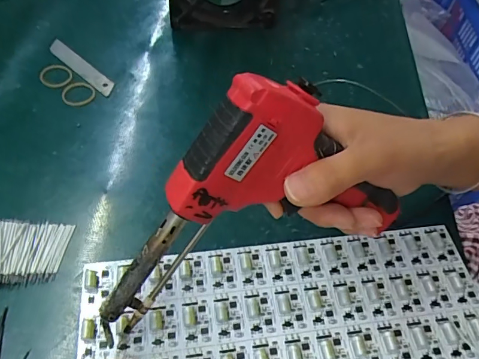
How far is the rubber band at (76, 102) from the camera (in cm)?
40.4
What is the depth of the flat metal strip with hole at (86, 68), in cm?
42.7
